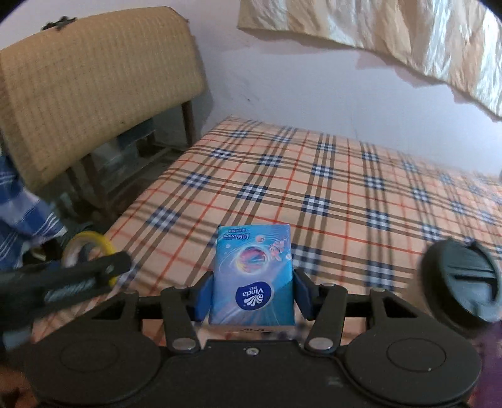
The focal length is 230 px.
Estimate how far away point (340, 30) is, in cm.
57.9
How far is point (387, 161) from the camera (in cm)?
41.6
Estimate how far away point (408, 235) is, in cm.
27.8
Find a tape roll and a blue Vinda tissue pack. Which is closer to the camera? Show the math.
Tape roll: pixel (84, 238), depth ≈ 16.2 cm
Blue Vinda tissue pack: pixel (253, 265), depth ≈ 13.1 cm
Depths: 13.1 < 16.2
Answer: blue Vinda tissue pack
